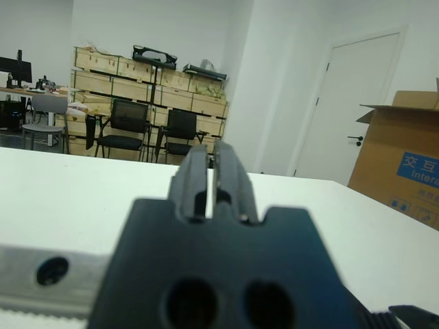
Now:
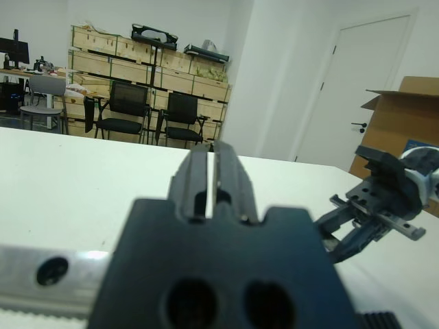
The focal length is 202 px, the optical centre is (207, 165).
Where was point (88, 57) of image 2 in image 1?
[90, 77]
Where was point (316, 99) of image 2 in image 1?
[312, 114]
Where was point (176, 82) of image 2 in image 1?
[176, 100]
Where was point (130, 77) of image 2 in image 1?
[131, 95]
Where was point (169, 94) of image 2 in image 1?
[169, 111]
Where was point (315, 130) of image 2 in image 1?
[312, 144]
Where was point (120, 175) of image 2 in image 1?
[124, 195]
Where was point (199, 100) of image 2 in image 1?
[198, 116]
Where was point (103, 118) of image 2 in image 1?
[104, 135]
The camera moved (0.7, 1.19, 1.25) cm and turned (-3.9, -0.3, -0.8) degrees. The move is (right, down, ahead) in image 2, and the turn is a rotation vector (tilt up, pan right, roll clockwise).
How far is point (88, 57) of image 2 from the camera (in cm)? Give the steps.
Match in image 1: (90, 77)
Lens distortion: small
With the camera's turn undone = (90, 77) rotated by (3.9, 0.3, 0.8) degrees = (89, 59)
Shift in y = 59 − 57 = 2 px, too small to triangulate
Depth ≈ 254.4 cm
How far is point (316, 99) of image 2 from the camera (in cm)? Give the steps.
Match in image 1: (312, 114)
Lens distortion: small
With the camera's turn undone = (312, 114) rotated by (3.9, 0.3, 0.8) degrees = (316, 100)
Shift in y = 100 − 99 = 1 px, too small to triangulate
Depth ≈ 313.8 cm
